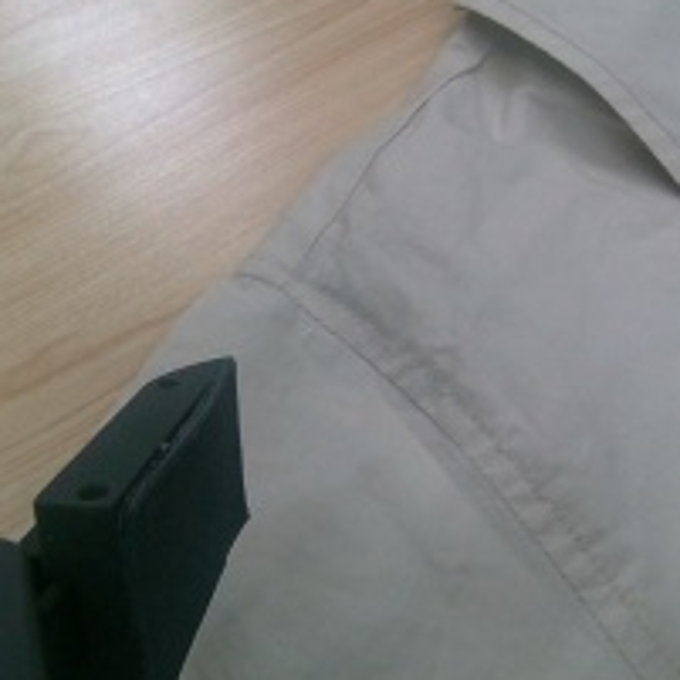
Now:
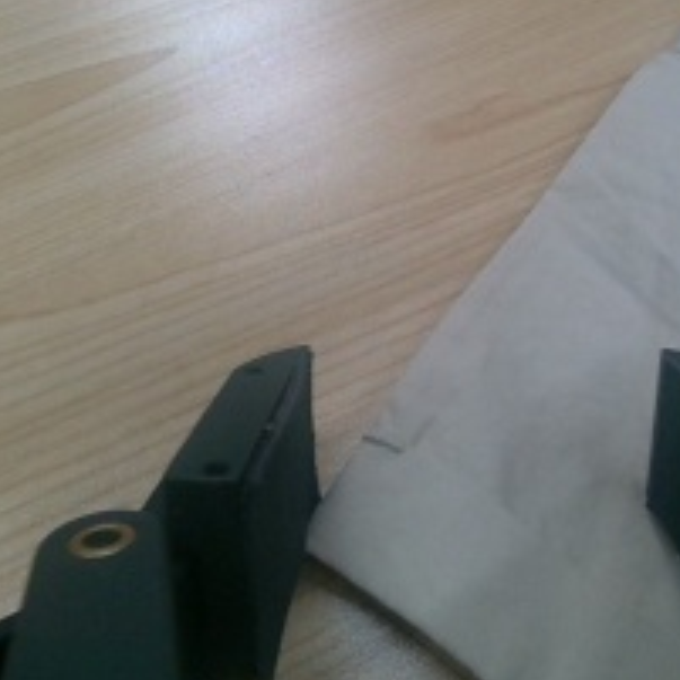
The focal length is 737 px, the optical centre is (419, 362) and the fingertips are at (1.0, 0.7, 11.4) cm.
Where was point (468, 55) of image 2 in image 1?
[44, 287]
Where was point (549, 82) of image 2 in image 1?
[119, 316]
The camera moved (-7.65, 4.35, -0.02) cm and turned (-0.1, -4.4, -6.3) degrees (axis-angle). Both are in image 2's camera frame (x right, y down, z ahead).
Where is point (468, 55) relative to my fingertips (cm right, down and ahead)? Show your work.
In image 1: (44, 287)
Lens distortion: small
Corrected for the turn = (44, 287) rotated by (0.1, 4.4, 6.3) degrees = (123, 252)
Shift in x = 123 - 468 = -345 px
Pixels from centre = 123 - 419 = -296 px
Depth = (focal length * move right - pixels from centre * move ahead) / shift = (737 * (-7.65) - (-296) * (-0.02)) / (-345) = (-5638.05 - 5.92) / (-345) = -5643.97 / (-345) = 16.4 cm
Right of the camera = (x - centre x) * depth / focal length = (468 - 419) * 16.4 / 737 = 1.1 cm
Down from the camera = (y - centre y) * depth / focal length = (55 - 362) * 16.4 / 737 = -6.8 cm
Offset = (right, down, depth) - fingertips = (1.1, -6.8, 16.4) - (1.0, 0.7, 11.4) = (0.1, -7.5, 5.0) cm
Between the fingers? no
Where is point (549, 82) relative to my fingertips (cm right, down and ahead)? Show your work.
In image 1: (119, 316)
Lens distortion: small
Corrected for the turn = (119, 316) rotated by (0.1, 4.4, 6.3) degrees = (190, 287)
Shift in x = 190 - 549 = -359 px
Pixels from centre = 190 - 419 = -229 px
Depth = (focal length * move right - pixels from centre * move ahead) / shift = (737 * (-7.65) - (-229) * (-0.02)) / (-359) = (-5638.05 - 4.58) / (-359) = -5642.63 / (-359) = 15.7 cm
Right of the camera = (x - centre x) * depth / focal length = (549 - 419) * 15.7 / 737 = 2.8 cm
Down from the camera = (y - centre y) * depth / focal length = (82 - 362) * 15.7 / 737 = -6.0 cm
Offset = (right, down, depth) - fingertips = (2.8, -6.0, 15.7) - (1.0, 0.7, 11.4) = (1.8, -6.7, 4.3) cm
Between the fingers? no
